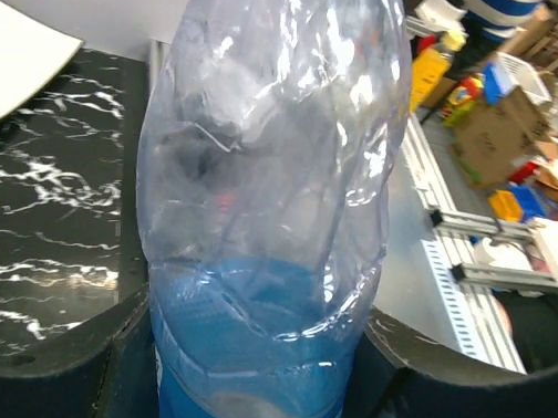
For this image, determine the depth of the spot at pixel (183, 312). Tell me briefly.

The depth of the spot at pixel (183, 312) is 84 mm.

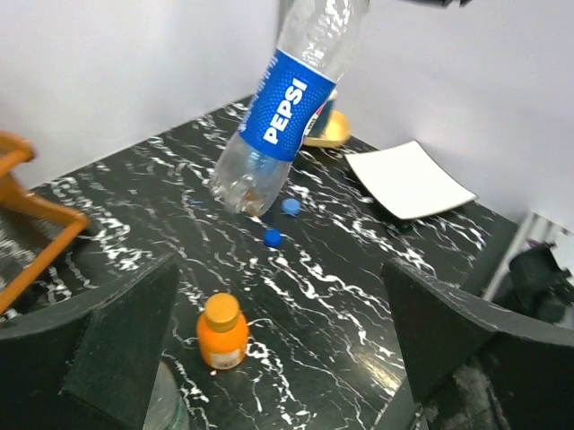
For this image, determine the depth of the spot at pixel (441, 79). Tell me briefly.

The depth of the spot at pixel (441, 79) is 744 mm.

